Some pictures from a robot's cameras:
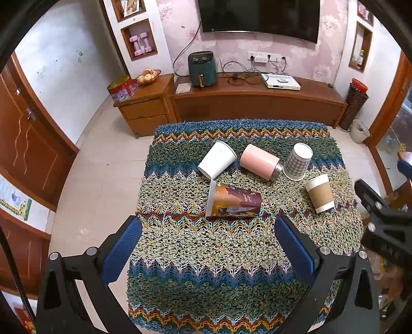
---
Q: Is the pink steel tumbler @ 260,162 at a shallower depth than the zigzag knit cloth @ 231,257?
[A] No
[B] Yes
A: [A] No
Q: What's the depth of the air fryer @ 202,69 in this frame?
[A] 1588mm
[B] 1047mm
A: [B] 1047mm
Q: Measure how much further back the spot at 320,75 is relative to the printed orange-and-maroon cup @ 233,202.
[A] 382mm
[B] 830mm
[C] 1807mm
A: [B] 830mm
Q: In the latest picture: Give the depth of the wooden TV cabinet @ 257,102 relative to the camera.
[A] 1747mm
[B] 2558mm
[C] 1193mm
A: [C] 1193mm
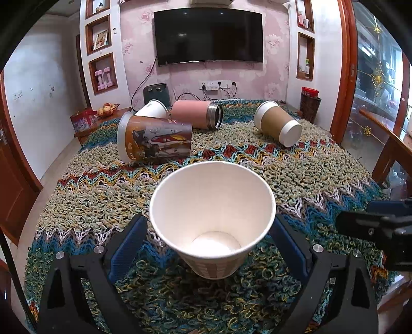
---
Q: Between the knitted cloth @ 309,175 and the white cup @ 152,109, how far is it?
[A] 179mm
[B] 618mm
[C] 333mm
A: [C] 333mm
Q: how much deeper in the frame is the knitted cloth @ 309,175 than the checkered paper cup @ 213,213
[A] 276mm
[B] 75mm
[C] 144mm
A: [B] 75mm
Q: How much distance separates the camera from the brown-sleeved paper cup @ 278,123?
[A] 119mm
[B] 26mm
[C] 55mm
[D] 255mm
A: [D] 255mm
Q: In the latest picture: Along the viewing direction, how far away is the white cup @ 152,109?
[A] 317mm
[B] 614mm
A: [A] 317mm
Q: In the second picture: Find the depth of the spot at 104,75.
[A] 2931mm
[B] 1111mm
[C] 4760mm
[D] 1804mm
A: [B] 1111mm
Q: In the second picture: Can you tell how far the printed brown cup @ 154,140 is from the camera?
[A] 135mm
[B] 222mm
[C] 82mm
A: [B] 222mm
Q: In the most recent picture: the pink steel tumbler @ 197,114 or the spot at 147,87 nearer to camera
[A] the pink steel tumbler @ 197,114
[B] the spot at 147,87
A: [A] the pink steel tumbler @ 197,114
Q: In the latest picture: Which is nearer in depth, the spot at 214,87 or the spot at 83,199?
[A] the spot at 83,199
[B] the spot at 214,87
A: [A] the spot at 83,199
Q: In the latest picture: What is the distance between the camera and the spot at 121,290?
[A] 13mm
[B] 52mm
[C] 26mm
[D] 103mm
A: [D] 103mm
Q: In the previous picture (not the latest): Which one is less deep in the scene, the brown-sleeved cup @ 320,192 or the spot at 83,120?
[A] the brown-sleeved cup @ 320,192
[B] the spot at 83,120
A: [A] the brown-sleeved cup @ 320,192
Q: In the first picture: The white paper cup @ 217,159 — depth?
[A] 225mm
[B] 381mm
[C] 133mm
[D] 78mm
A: [B] 381mm
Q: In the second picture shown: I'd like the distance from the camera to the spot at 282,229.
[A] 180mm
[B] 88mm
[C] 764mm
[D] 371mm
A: [B] 88mm
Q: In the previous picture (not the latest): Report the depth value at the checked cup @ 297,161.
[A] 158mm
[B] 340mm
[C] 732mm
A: [B] 340mm
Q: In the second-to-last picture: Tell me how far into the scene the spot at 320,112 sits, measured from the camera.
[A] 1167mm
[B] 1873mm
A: [A] 1167mm
